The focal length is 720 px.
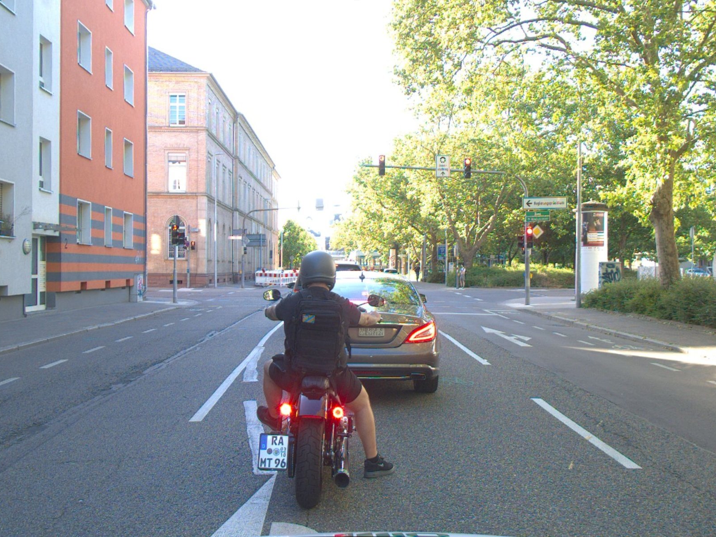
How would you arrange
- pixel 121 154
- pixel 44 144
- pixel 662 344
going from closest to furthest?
pixel 662 344 → pixel 44 144 → pixel 121 154

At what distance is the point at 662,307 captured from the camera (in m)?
20.3

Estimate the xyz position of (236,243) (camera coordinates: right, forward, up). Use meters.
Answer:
(-10.16, 60.48, 2.03)

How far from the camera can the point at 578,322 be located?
69.4 feet

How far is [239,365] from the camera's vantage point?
11.3 meters

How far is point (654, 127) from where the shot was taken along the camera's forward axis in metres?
19.0

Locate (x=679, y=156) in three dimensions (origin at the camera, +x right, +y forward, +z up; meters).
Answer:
(9.93, 22.33, 3.29)

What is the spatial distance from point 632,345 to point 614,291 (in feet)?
30.6

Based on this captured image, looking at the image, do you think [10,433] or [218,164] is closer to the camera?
[10,433]

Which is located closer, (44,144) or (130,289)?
(44,144)

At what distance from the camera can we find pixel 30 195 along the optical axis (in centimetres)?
1956

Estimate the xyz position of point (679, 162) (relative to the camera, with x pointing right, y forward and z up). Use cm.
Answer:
(1004, 2258, 316)

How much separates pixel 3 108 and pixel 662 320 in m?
18.4

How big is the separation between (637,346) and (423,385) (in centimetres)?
812

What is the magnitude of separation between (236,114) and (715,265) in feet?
154

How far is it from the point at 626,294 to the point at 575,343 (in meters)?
8.88

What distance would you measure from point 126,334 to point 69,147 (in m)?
8.46

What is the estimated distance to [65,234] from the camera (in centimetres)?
2205

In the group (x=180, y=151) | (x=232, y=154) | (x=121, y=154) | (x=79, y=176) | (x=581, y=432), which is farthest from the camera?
(x=232, y=154)

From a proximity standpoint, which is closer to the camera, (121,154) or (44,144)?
(44,144)

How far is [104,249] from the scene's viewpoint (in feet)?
84.6

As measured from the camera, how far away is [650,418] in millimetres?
7599

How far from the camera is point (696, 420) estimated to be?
24.6ft
